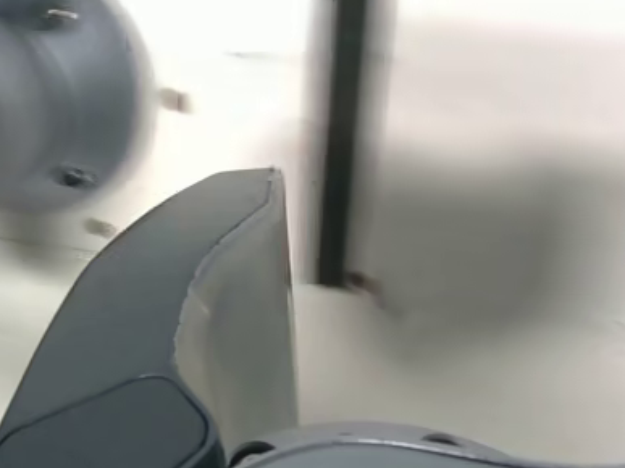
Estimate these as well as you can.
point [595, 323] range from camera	25 cm
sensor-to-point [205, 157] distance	24 cm
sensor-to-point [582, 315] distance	25 cm
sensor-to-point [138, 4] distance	22 cm
